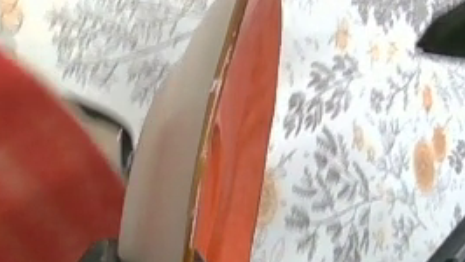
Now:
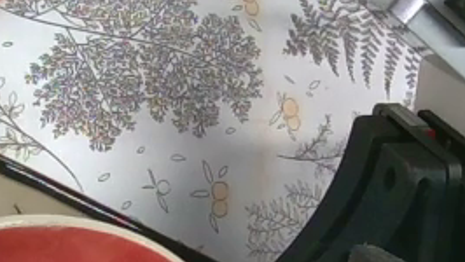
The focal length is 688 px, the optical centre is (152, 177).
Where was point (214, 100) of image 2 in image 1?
out of view
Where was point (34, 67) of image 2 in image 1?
out of view
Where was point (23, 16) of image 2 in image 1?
out of view
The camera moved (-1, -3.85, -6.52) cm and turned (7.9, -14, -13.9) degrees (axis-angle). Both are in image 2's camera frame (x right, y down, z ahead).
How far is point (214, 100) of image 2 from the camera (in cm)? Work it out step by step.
Match in image 1: out of view, so can't triangulate
Depth ≈ 31.2 cm
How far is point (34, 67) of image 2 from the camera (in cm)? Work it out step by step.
Match in image 1: out of view, so can't triangulate
Depth ≈ 26.2 cm
